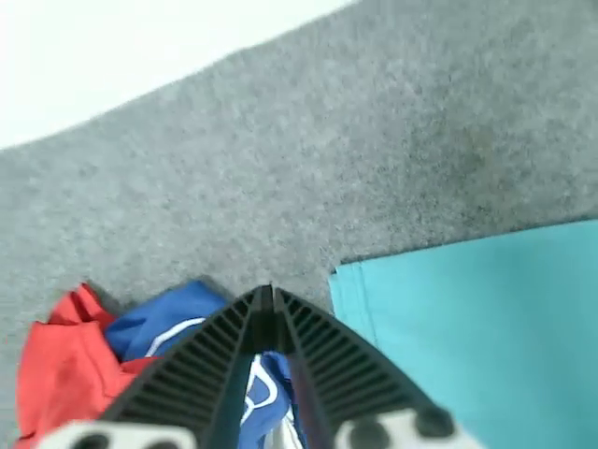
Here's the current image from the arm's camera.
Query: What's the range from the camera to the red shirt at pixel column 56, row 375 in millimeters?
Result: ~318 mm
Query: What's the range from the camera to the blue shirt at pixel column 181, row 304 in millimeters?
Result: ~330 mm
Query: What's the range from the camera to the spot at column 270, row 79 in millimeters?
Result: ~379 mm
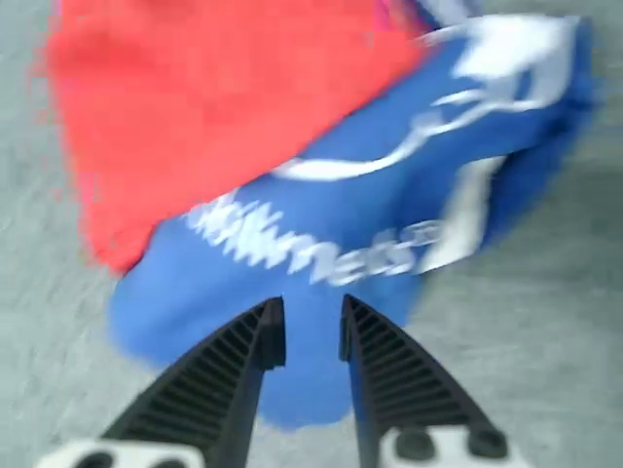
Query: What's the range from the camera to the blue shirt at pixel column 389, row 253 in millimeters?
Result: ~181 mm
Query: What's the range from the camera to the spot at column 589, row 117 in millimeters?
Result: ~157 mm
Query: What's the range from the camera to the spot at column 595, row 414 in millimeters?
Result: ~205 mm
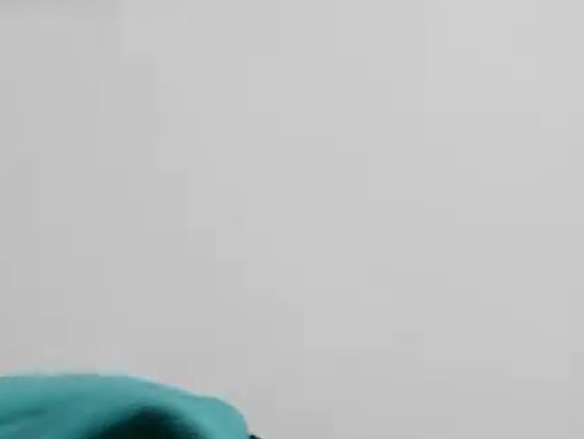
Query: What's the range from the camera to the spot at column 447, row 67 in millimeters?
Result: ~420 mm
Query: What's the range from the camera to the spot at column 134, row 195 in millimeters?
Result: ~344 mm
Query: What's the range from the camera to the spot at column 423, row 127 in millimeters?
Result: ~401 mm
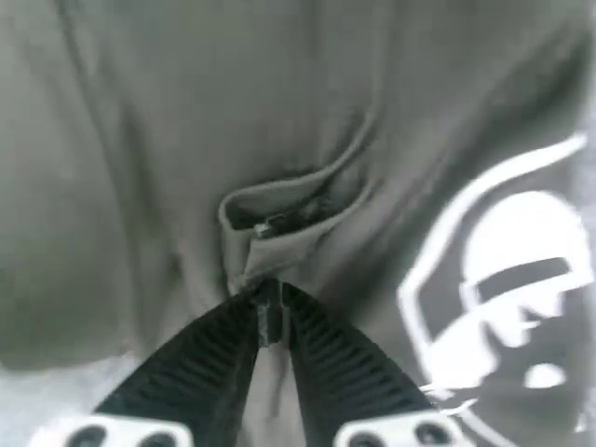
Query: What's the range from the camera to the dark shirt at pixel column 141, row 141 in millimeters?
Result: ~126 mm
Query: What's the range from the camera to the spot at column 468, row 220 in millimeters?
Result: ~135 mm
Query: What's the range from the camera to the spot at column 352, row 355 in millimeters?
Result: ~98 mm
